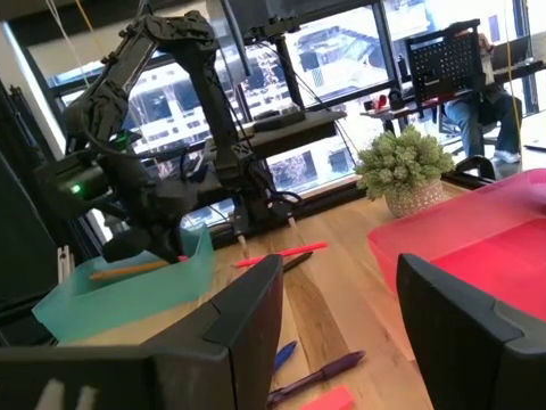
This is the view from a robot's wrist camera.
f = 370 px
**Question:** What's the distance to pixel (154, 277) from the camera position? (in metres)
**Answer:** 0.565

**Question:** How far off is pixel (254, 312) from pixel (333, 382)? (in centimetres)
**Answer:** 29.8

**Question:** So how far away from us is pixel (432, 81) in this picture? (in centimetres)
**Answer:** 226.5

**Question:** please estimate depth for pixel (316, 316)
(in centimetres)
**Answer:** 42.9

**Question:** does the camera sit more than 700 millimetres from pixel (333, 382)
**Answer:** no

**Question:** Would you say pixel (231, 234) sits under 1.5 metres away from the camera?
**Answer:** yes

